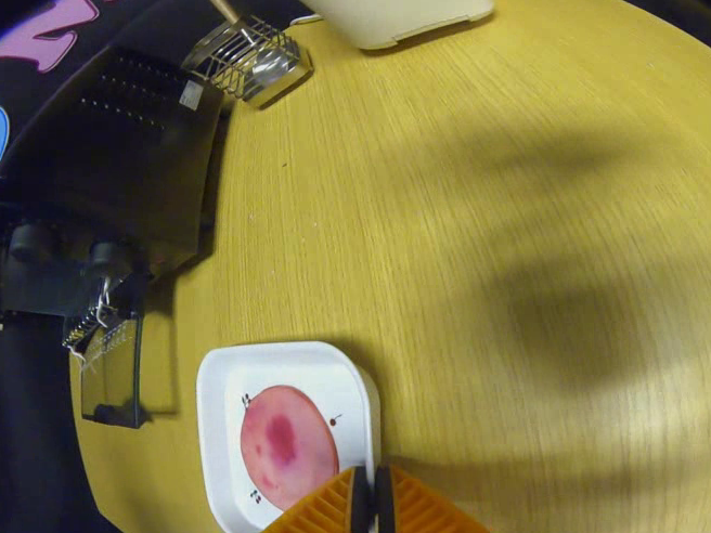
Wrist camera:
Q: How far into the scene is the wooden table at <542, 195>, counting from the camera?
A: 5.4 inches
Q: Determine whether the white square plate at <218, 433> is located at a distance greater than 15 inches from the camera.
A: No
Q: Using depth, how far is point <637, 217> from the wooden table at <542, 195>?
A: 1.7 inches
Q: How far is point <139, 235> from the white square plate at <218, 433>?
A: 6.7 inches
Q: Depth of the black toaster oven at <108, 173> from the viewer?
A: 8.0 inches
